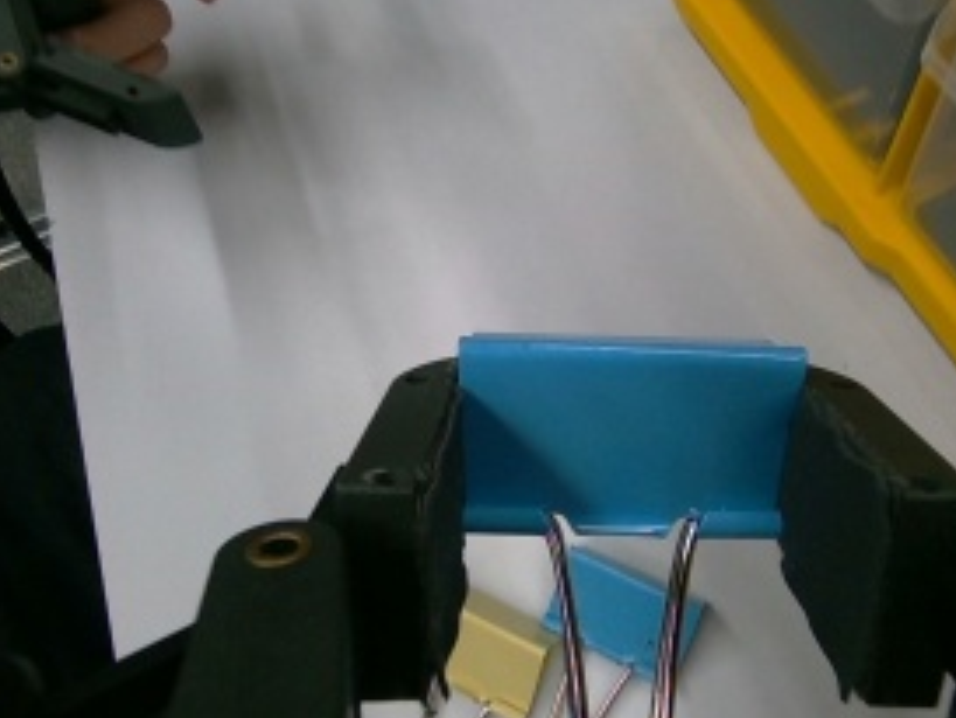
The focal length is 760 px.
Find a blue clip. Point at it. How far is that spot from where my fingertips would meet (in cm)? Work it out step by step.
Where the fingertips would meet: pixel (605, 405), depth ≈ 11.2 cm
Blue clip: pixel (625, 432), depth ≈ 8.4 cm
Ahead = object depth - fingertip depth = 8.4 - 11.2 = -2.8 cm
Right of the fingertips ≈ 0.0 cm
Down from the fingertips ≈ 0.1 cm
Straight-line distance = √(ahead² + right² + down²) = √((-2.8)² + 0.0² + 0.1²) = 2.8 cm
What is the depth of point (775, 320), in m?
0.263
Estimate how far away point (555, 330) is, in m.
0.274
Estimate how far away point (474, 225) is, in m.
0.298
